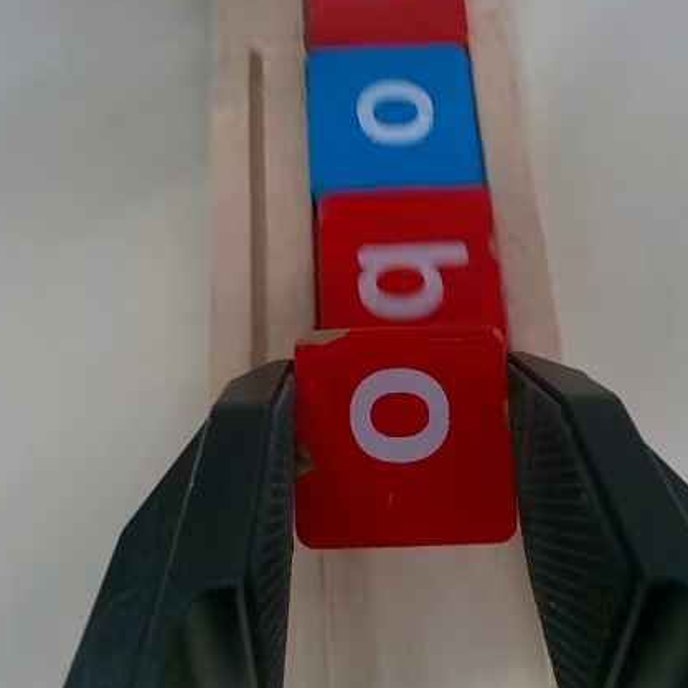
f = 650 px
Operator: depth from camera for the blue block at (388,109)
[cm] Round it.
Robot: approximately 12 centimetres
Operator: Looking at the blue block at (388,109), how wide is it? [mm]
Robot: approximately 30 millimetres
